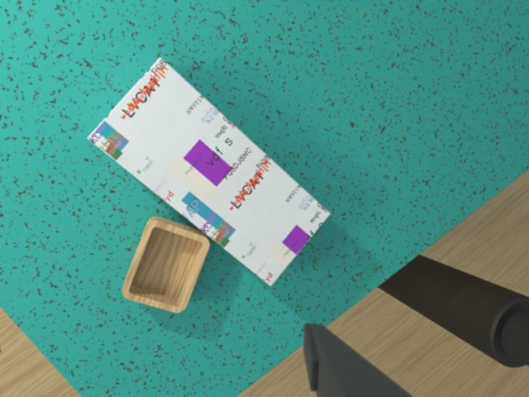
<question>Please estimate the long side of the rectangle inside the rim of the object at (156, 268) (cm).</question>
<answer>6</answer>
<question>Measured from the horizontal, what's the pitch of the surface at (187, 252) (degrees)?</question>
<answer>0</answer>
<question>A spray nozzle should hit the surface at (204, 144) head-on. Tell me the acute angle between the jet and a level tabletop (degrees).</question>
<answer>90</answer>
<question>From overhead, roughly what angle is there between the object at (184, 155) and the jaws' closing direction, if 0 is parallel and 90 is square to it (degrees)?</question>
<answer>41</answer>
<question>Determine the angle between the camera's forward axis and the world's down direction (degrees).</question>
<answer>15</answer>
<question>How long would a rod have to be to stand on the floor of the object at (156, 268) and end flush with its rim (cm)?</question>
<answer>2</answer>
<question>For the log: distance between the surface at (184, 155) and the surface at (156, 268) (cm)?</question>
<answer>12</answer>
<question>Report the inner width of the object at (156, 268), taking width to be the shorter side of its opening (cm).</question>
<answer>5</answer>
